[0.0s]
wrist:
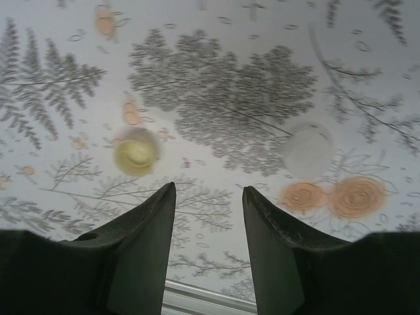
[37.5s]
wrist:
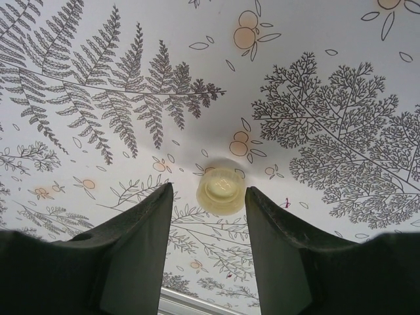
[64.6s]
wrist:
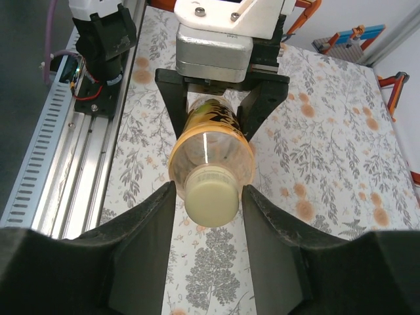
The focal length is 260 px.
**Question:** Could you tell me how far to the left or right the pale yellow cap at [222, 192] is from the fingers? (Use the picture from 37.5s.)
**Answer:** right: 0.8 centimeters

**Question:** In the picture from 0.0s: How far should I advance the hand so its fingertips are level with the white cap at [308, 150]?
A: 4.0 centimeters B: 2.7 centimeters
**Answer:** A: 4.0 centimeters

